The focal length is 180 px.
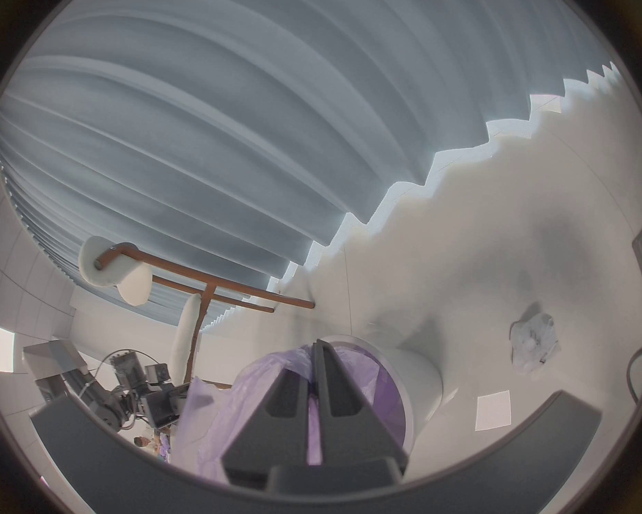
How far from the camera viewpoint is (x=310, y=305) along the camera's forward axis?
2.218ft

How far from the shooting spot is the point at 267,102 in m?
0.313

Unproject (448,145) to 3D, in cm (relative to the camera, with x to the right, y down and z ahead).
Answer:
(36.8, -32.0, 39.6)

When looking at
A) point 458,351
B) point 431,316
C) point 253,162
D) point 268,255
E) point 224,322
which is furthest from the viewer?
point 224,322

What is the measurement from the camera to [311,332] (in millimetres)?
640

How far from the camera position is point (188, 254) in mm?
748

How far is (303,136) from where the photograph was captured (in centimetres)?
38.0

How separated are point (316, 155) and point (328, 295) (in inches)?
18.14

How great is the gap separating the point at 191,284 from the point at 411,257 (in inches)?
43.39

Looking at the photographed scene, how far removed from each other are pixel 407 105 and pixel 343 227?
47.0cm

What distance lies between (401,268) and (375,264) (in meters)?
0.091

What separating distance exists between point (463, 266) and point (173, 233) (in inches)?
38.32

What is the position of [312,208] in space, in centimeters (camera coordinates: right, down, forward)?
(-2.8, -16.8, 60.7)

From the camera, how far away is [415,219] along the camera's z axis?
481mm

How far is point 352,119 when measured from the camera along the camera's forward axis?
36.5cm

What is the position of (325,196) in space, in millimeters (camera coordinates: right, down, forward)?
(15, -211, 603)

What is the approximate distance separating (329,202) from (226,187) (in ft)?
1.146

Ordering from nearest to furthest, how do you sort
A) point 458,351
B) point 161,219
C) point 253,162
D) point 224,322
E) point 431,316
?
1. point 458,351
2. point 431,316
3. point 253,162
4. point 161,219
5. point 224,322

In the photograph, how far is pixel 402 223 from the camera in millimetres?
512

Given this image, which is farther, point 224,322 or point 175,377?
point 224,322

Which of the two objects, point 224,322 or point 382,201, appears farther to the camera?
point 224,322

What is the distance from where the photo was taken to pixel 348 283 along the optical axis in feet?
1.946
